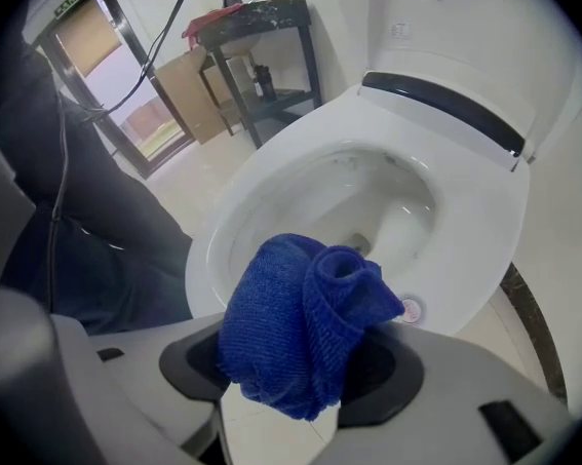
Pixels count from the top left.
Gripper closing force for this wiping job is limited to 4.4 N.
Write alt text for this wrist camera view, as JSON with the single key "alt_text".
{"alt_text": "A robot gripper holds a bunched cloth over a white toilet bowl, with a person in dark clothes standing to the left."}
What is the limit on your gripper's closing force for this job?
4.4 N
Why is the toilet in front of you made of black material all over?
It isn't; the toilet is white, with a black strip near the back.
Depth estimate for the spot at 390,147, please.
roughly 19.6 cm
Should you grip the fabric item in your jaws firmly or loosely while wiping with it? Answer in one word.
Firmly
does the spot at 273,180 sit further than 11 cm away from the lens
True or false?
true
